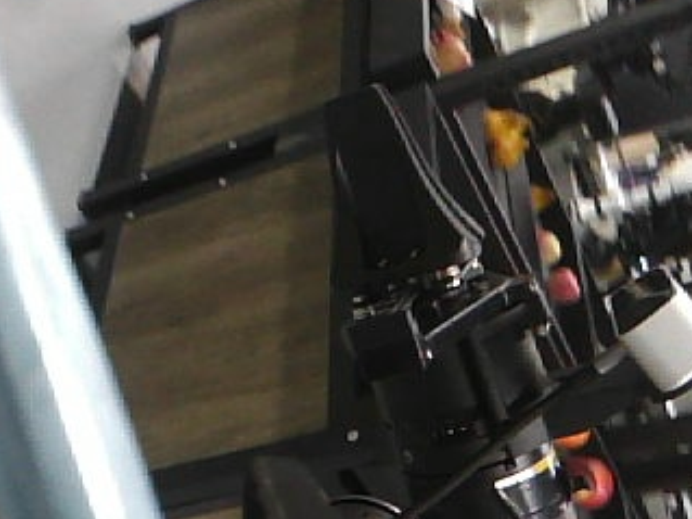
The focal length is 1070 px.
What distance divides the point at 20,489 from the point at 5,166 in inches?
0.80

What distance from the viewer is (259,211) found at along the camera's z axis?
1.81 m

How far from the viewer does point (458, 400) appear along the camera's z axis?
46.0 centimetres

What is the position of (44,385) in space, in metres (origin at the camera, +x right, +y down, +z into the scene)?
(-0.017, 0.007, 0.061)

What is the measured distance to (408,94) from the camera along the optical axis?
5.952 feet

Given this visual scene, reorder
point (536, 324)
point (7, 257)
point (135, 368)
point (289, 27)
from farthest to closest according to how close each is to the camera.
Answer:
1. point (289, 27)
2. point (135, 368)
3. point (536, 324)
4. point (7, 257)

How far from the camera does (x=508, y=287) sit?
0.47 metres

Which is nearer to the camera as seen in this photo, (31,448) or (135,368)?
(31,448)

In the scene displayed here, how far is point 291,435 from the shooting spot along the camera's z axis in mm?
1419

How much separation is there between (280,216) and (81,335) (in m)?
1.71

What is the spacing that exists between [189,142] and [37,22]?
396mm

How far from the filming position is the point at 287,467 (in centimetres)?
11.9

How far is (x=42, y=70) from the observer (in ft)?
6.82

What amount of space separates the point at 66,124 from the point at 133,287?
463 millimetres

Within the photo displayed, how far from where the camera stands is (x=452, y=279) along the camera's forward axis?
1.461 feet

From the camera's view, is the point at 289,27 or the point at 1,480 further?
the point at 289,27

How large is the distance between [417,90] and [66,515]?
175.8 centimetres

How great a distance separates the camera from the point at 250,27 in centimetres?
236.0

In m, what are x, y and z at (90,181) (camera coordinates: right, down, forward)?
(-0.520, -0.161, 2.135)

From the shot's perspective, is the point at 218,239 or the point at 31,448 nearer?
the point at 31,448

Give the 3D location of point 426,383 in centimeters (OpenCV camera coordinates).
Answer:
(3.3, 5.2, 45.5)

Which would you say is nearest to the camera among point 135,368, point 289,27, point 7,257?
point 7,257
